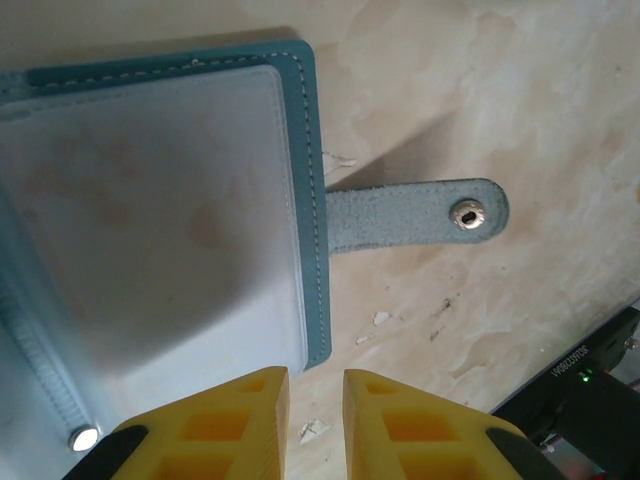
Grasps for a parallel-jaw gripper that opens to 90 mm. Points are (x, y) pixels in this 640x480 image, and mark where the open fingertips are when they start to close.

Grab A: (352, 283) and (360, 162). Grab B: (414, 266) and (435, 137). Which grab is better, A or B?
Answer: B

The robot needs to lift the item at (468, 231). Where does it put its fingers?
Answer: [[417, 264], [430, 138]]

